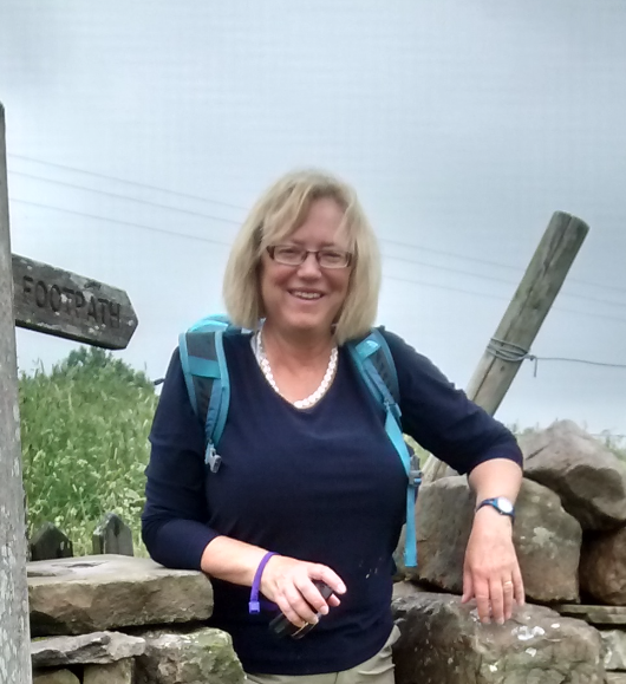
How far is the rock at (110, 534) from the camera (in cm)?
252.5
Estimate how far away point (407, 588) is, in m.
2.211
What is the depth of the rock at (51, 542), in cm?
230.1
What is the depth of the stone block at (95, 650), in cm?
137.3
